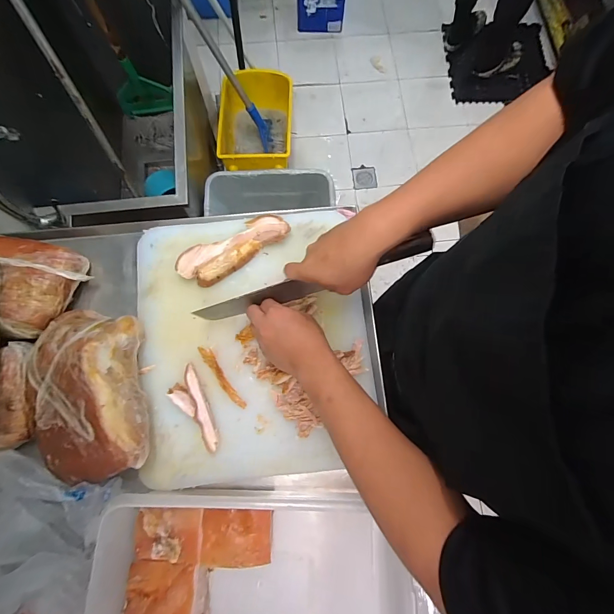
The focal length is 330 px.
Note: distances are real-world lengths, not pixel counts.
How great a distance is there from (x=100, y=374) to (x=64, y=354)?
59mm

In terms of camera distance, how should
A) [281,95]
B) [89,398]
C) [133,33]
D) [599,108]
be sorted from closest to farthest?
1. [599,108]
2. [89,398]
3. [133,33]
4. [281,95]

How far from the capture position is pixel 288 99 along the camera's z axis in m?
1.350

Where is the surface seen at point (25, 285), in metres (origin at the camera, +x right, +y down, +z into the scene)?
(-0.406, -0.032, 0.472)

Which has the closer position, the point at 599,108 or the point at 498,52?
the point at 599,108

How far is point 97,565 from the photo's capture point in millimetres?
382

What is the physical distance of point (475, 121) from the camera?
5.110 feet

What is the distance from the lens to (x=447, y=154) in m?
0.328

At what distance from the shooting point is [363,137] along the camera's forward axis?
154.6cm

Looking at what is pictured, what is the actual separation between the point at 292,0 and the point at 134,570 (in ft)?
7.544

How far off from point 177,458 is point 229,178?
817 millimetres

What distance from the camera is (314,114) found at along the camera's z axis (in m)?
1.565

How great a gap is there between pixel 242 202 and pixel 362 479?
3.208ft

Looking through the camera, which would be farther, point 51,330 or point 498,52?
point 498,52

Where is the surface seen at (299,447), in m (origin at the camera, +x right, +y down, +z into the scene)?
(-0.010, 0.196, 0.455)

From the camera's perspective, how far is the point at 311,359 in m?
0.391

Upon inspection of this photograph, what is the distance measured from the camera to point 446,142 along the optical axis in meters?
1.537

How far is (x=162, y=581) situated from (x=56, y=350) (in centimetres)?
31.8

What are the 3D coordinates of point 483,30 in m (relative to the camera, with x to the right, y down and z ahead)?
(0.887, -1.388, 1.644)

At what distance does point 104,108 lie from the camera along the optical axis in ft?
3.493

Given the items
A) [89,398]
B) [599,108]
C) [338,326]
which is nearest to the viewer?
[599,108]

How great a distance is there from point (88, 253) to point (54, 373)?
0.747 ft

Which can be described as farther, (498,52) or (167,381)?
(498,52)
